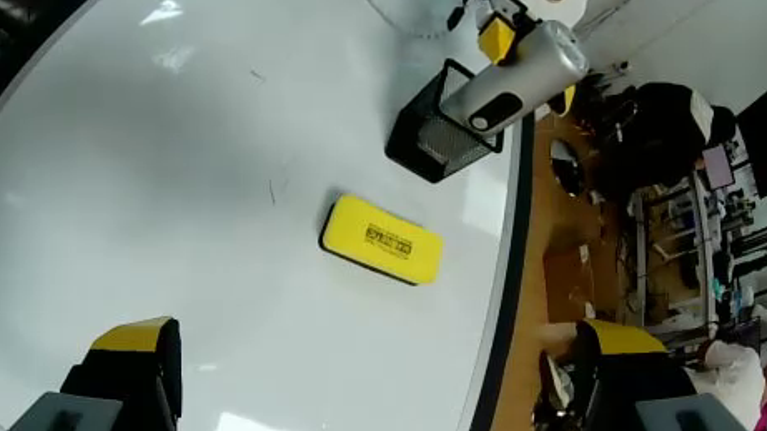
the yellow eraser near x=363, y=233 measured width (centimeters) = 5.1
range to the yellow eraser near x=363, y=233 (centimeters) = 29.6
